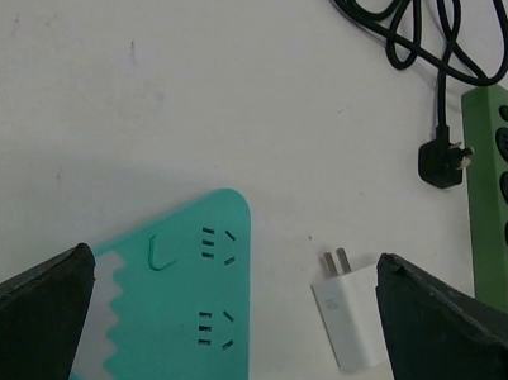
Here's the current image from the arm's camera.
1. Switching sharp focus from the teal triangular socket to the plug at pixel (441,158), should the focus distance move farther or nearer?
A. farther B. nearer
A
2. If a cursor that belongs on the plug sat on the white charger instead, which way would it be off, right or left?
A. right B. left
B
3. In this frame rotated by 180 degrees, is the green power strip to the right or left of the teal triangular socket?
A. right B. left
B
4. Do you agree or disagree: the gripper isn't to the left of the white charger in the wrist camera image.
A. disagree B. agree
A
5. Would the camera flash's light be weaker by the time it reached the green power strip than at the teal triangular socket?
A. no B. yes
B
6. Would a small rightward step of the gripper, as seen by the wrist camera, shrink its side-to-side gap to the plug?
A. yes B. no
A
